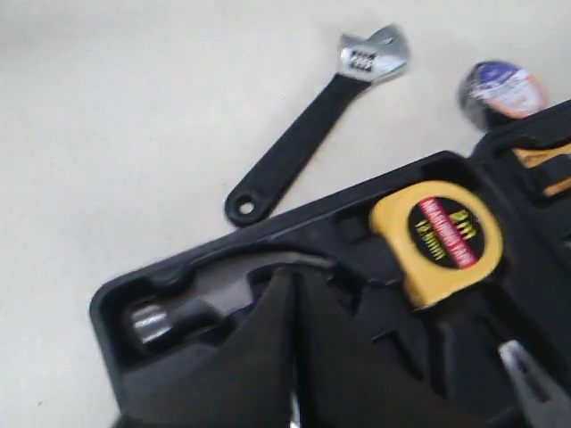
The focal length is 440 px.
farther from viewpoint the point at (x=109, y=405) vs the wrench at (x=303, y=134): The wrench at (x=303, y=134)
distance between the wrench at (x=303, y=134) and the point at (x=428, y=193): 8 cm
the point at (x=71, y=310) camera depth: 22 cm
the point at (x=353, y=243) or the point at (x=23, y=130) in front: The point at (x=353, y=243)
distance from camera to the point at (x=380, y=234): 23 cm
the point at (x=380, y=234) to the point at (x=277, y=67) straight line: 14 cm
